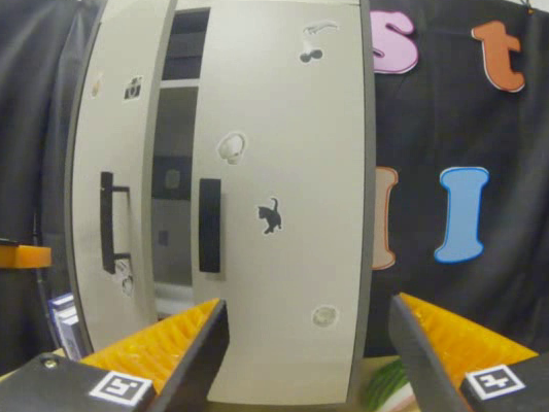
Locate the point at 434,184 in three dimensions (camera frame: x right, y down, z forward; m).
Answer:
(0.444, -0.058, 0.843)

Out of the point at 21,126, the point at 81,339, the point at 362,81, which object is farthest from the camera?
the point at 21,126

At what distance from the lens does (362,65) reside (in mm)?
465

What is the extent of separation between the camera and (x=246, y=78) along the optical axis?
0.486m

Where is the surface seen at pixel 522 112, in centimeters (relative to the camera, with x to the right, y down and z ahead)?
(77.7, -30.8, 78.3)

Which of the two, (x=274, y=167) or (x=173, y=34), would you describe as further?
(x=173, y=34)

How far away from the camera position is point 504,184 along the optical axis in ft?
2.684

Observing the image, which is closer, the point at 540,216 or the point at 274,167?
the point at 274,167

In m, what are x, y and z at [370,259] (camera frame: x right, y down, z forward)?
(0.145, 0.095, 0.487)

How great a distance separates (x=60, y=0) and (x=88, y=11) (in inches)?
5.26

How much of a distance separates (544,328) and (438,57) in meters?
1.136

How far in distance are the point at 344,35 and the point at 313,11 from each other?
0.252 ft

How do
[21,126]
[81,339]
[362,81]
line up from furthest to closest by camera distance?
[21,126] → [81,339] → [362,81]

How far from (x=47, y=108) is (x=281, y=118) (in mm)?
832

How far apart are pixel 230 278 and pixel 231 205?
0.426ft

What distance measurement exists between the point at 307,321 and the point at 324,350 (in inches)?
2.79

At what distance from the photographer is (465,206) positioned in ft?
2.762

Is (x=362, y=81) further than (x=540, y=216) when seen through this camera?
No

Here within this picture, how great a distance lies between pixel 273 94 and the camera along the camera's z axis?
48.3 cm

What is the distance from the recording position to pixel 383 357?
893 mm

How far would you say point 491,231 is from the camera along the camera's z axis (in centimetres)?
84.4

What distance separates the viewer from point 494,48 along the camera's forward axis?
0.760 meters

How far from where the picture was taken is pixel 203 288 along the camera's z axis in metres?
0.509
